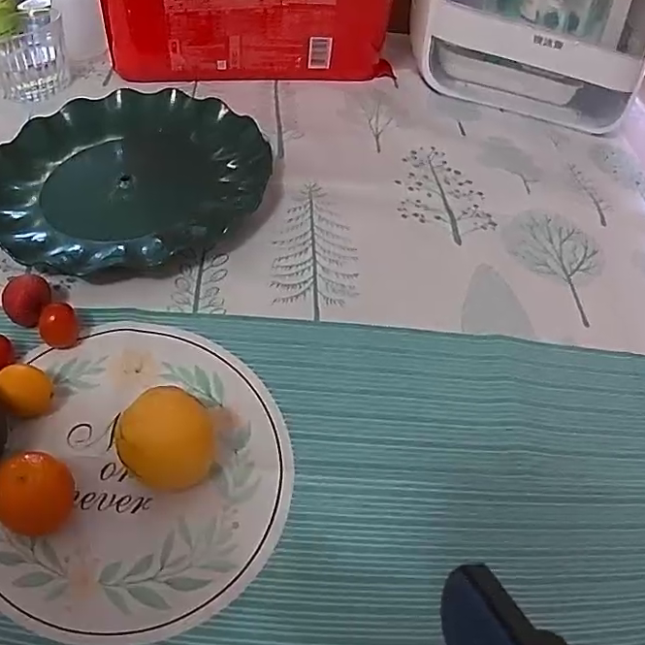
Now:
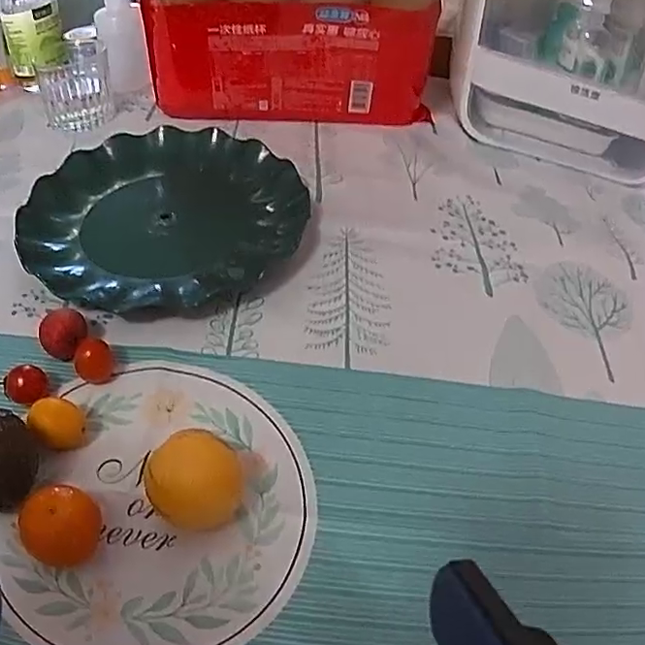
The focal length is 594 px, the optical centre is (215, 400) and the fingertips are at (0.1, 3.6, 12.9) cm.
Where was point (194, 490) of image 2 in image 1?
[167, 449]
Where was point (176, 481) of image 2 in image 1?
[148, 441]
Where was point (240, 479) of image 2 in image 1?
[212, 436]
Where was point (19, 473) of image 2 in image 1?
out of view
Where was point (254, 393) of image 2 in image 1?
[223, 349]
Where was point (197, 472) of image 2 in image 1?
[169, 431]
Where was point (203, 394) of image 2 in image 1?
[170, 353]
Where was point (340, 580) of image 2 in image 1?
[321, 534]
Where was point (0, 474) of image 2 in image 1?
out of view
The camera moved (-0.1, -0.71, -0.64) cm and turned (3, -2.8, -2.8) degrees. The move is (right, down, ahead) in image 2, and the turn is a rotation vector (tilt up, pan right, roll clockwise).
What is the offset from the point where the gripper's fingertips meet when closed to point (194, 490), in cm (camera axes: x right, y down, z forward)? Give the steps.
In image 1: (167, 449)
Lens distortion: too large to triangulate
Depth ≈ 29.9 cm
Right of the camera = (x - centre x) · depth / focal length = (194 - 215) · 29.9 / 594 = -1.1 cm
Down from the camera = (y - centre y) · depth / focal length = (490 - 400) · 29.9 / 594 = 4.5 cm
From the fingertips = (right, down, depth) - fingertips = (-1.1, 4.5, 29.9) - (0.1, 3.6, 12.9) = (-1.2, 0.9, 17.0) cm
Between the fingers? no
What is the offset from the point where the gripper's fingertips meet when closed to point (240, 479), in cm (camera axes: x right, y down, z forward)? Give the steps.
In image 1: (212, 436)
Lens distortion: too large to triangulate
Depth ≈ 30.8 cm
Right of the camera = (x - centre x) · depth / focal length = (240 - 215) · 30.8 / 594 = 1.3 cm
Down from the camera = (y - centre y) · depth / focal length = (479 - 400) · 30.8 / 594 = 4.1 cm
From the fingertips = (right, down, depth) - fingertips = (1.3, 4.1, 30.8) - (0.1, 3.6, 12.9) = (1.2, 0.5, 17.9) cm
Between the fingers? no
